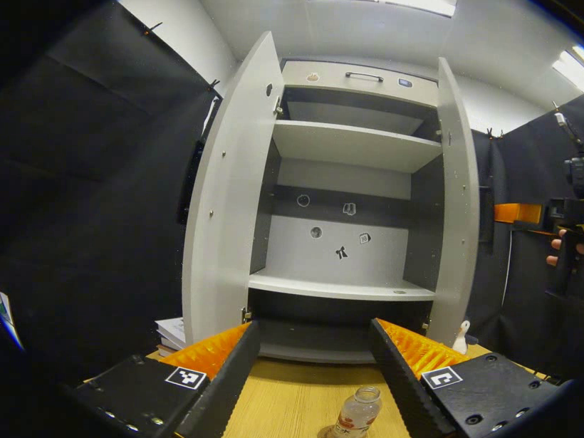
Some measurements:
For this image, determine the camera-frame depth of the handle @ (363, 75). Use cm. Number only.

52.6

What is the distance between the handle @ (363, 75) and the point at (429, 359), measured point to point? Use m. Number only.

0.734

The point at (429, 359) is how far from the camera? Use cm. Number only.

7.6

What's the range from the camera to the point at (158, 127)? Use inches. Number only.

30.4

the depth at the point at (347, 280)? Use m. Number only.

0.710

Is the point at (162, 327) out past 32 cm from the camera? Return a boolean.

true

